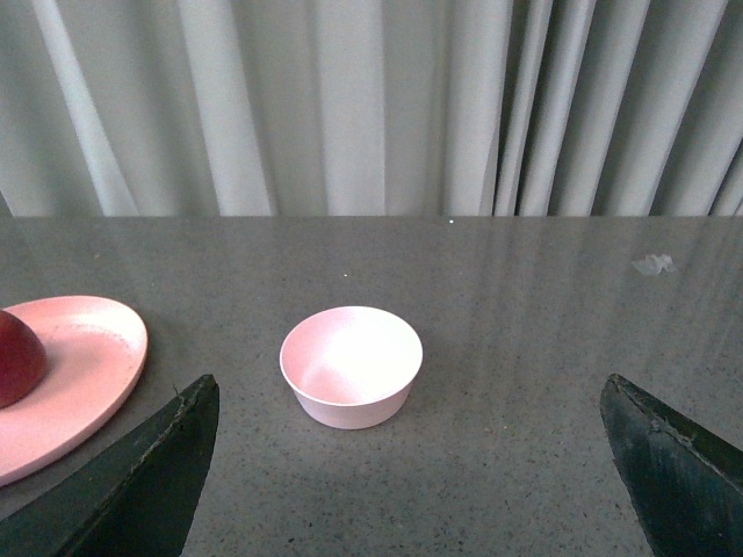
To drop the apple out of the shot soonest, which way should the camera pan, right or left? Right.
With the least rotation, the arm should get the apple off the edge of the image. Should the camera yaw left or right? Right.
